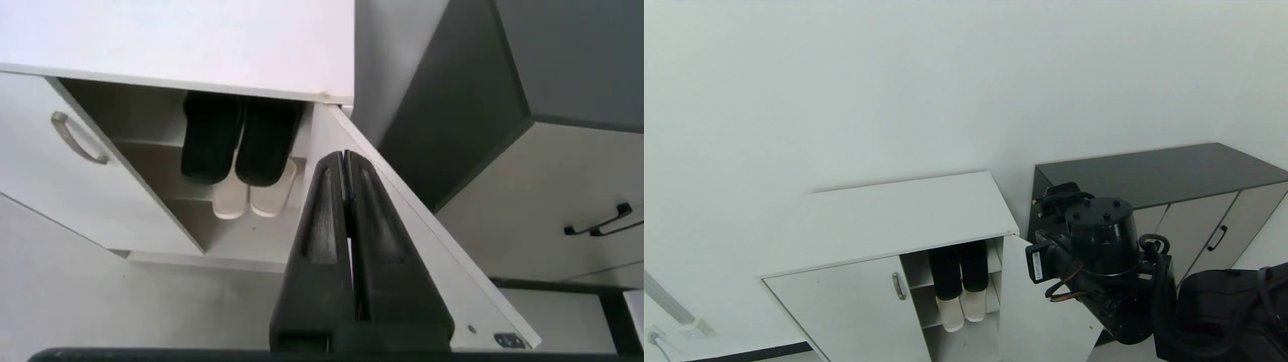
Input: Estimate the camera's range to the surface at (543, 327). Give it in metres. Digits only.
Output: 1.04
